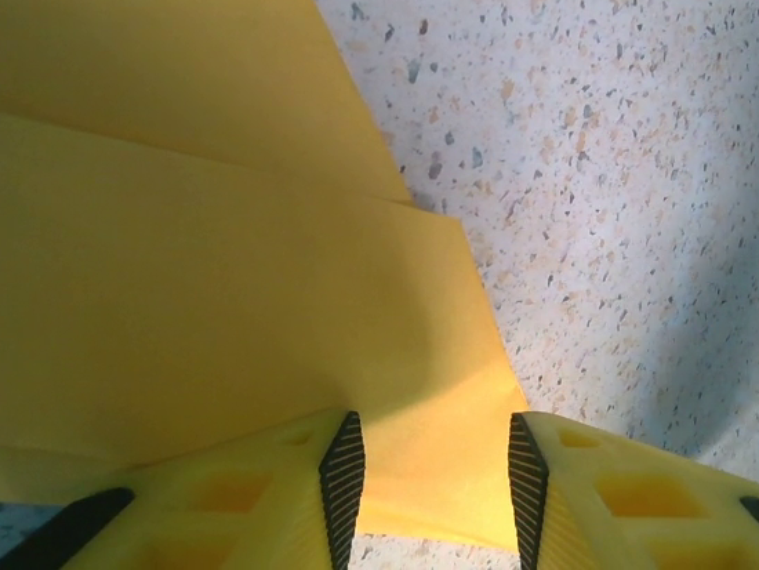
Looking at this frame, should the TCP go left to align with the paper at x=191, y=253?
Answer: Yes
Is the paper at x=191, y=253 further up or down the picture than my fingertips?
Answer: Up
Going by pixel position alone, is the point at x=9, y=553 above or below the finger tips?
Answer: Below
